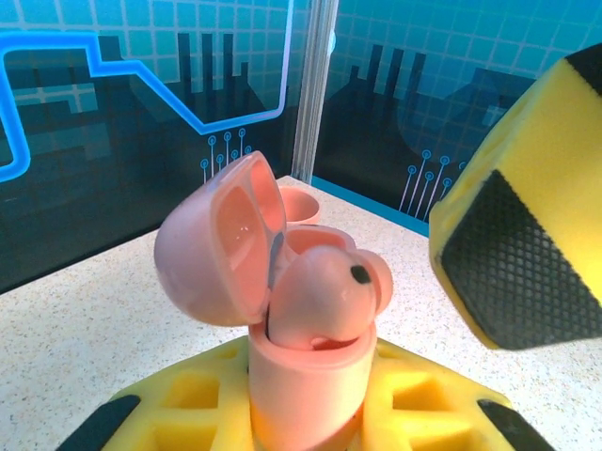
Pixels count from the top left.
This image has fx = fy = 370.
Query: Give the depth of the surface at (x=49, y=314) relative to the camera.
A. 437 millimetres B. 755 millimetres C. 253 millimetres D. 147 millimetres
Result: A.
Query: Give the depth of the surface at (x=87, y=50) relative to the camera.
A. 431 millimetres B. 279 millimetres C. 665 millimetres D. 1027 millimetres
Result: A.
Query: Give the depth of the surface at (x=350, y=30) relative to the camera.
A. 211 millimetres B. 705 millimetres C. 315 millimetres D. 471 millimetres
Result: B.
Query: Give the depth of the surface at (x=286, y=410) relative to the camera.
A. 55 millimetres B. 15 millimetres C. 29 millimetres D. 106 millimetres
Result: A.
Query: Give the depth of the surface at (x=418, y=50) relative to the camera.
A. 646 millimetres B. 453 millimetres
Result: A.
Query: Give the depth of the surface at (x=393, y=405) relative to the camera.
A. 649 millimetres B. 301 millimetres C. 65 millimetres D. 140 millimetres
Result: C.
